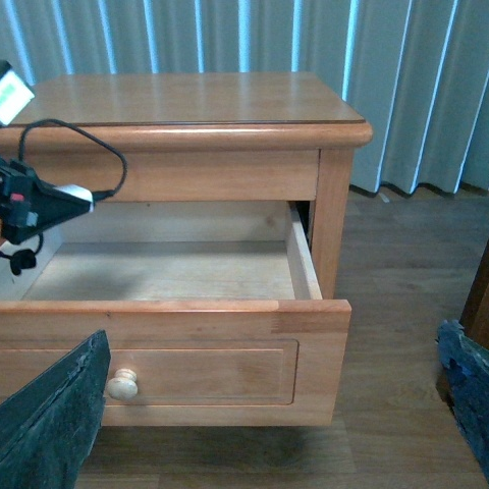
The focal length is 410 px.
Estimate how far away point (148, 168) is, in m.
0.447
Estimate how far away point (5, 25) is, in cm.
118.9
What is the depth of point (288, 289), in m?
0.497
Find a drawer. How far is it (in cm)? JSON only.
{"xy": [201, 290], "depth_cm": 50.1}
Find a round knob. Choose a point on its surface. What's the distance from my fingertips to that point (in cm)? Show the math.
Where the fingertips would meet: at (266, 340), depth: about 10.0 cm
Round knob: at (122, 387), depth: about 32.9 cm
Forward = object depth - fingertip depth = 32.9 - 10.0 = 22.9 cm
Right of the fingertips: about -9.9 cm
Down from the fingertips: about 9.0 cm
Straight-line distance = sqrt(forward^2 + right^2 + down^2) = sqrt(22.9^2 + (-9.9)^2 + 9.0^2) = 26.5 cm
